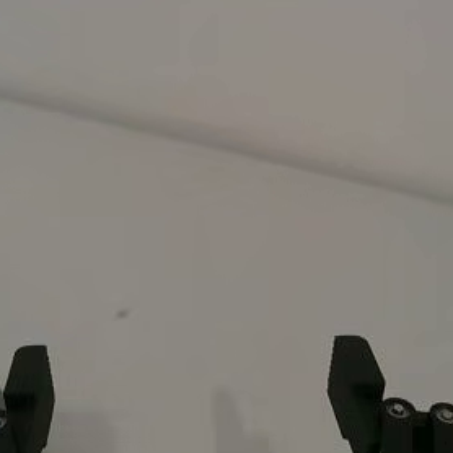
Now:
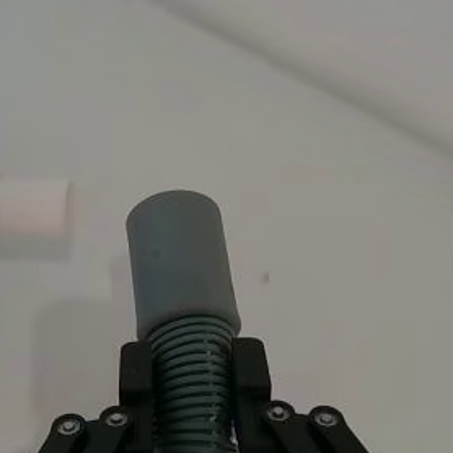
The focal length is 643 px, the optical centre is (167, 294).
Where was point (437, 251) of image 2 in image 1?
[211, 319]
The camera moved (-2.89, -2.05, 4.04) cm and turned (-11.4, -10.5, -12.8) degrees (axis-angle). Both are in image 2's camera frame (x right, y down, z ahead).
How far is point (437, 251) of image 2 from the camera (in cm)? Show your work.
Match in image 1: (211, 319)
Lens distortion: small
Corrected for the turn = (211, 319) rotated by (11.4, 10.5, 12.8) degrees = (340, 213)
Parallax in x = 340 - 437 = -97 px
Pixels from centre = 340 - 167 = 173 px
Depth = (focal length * move right - pixels from centre * move ahead) / parallax = (643 * (-2.89) - 173 * 4.04) / (-97) = (-1858.27 - 698.92) / (-97) = -2557.19 / (-97) = 26.4 cm
